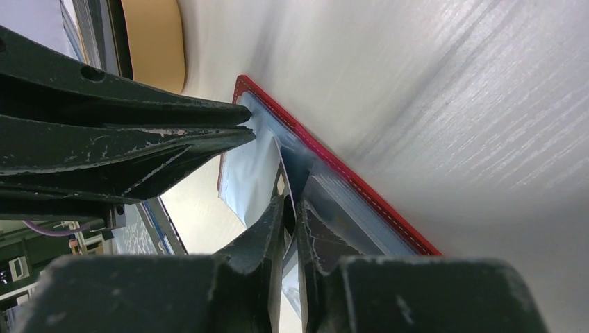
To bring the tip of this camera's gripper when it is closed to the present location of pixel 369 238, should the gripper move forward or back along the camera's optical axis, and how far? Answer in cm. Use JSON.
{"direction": "back", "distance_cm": 2.2}

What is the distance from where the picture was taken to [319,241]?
0.088m

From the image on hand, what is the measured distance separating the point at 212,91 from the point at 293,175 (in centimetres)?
10.5

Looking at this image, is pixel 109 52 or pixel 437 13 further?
pixel 109 52

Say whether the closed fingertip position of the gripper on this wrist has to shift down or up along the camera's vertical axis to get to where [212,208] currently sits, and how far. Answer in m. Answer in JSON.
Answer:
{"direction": "down", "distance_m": 0.021}

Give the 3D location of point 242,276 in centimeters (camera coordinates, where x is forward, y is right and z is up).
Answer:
(4.5, -0.8, -1.6)

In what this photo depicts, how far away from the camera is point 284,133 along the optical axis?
0.534 feet

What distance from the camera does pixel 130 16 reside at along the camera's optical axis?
20.1 cm

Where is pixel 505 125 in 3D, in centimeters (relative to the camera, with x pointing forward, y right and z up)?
(9.0, 6.4, 1.3)

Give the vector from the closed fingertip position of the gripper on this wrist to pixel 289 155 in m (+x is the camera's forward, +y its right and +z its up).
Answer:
(0.011, 0.000, 0.023)

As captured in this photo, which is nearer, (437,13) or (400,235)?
(437,13)

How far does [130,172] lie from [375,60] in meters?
0.134

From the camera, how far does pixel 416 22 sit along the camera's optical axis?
0.103 metres

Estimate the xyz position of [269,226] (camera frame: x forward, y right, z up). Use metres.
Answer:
(0.102, -0.008, -0.020)

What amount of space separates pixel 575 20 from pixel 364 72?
63mm

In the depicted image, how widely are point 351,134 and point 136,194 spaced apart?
12.3cm

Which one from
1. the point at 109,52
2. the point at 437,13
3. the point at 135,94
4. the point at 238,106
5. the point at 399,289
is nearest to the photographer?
the point at 399,289

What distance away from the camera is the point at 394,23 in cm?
10.8

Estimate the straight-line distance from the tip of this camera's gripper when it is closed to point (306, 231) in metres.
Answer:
0.051

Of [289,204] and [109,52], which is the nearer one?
[289,204]

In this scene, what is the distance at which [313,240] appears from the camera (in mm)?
90

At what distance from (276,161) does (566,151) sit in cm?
11.9

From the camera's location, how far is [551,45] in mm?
78

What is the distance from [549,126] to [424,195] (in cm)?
4.5

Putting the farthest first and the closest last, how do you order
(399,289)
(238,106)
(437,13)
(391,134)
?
(238,106)
(391,134)
(437,13)
(399,289)

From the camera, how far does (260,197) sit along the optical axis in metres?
0.184

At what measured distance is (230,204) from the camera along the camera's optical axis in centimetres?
22.3
